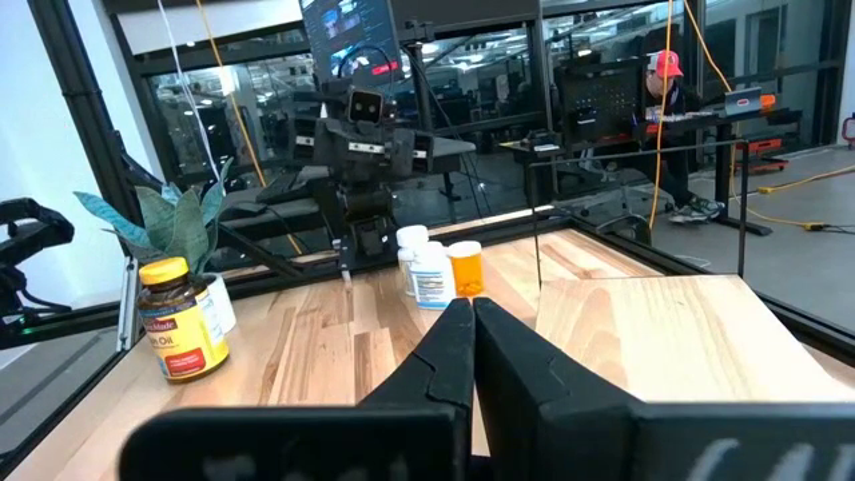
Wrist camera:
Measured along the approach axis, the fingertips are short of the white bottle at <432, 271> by 16.0 inches.
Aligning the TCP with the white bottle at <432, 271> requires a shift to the left.
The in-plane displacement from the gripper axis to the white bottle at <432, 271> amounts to 0.6 inches left and 6.8 inches down.
